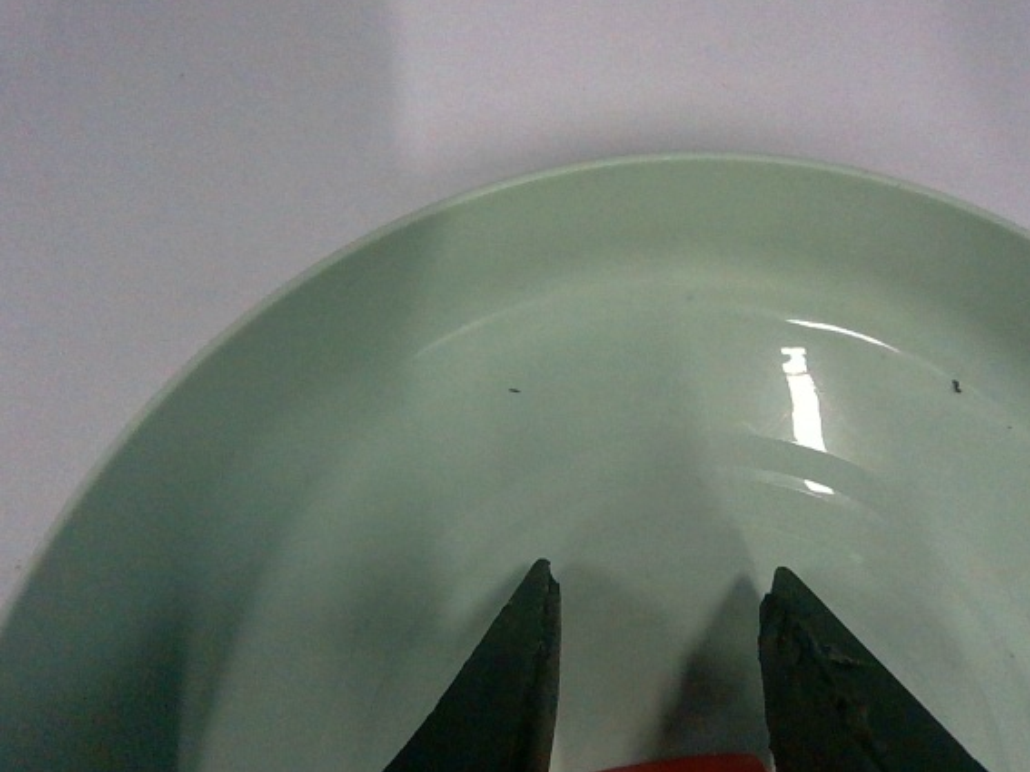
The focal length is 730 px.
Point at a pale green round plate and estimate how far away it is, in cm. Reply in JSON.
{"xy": [600, 393], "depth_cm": 10.8}
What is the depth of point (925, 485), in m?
0.11
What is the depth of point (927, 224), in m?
0.11
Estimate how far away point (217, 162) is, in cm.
11.3
